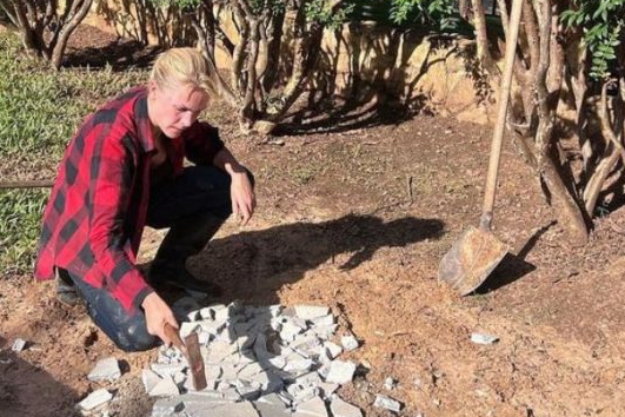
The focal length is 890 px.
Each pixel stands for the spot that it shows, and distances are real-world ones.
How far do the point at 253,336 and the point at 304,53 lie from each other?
333 centimetres

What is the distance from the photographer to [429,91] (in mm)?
6627

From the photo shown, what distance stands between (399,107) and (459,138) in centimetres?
79

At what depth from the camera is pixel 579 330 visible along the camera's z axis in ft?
13.0

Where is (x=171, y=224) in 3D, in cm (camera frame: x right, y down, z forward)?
(-66, 7, 409)

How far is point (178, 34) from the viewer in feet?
28.5

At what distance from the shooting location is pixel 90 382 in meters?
3.47

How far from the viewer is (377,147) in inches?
245

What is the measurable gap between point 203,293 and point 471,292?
125 centimetres

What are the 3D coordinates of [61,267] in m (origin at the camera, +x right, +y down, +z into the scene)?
(-1.06, 0.25, 3.69)

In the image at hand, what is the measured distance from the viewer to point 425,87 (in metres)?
6.64

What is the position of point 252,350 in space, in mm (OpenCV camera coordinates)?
(-244, 570, 3587)

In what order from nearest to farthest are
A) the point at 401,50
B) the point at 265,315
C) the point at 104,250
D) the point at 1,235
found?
1. the point at 104,250
2. the point at 265,315
3. the point at 1,235
4. the point at 401,50

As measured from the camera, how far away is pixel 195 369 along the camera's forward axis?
10.3 feet

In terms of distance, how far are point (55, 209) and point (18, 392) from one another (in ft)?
2.48

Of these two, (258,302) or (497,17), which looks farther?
(497,17)

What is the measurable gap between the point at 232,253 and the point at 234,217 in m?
0.47

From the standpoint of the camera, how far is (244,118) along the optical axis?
6.48 metres

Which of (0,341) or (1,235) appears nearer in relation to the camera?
(0,341)

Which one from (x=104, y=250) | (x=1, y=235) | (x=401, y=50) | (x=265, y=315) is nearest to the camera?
(x=104, y=250)

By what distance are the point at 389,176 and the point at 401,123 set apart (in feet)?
3.13

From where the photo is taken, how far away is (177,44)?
870 centimetres

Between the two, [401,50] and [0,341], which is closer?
[0,341]
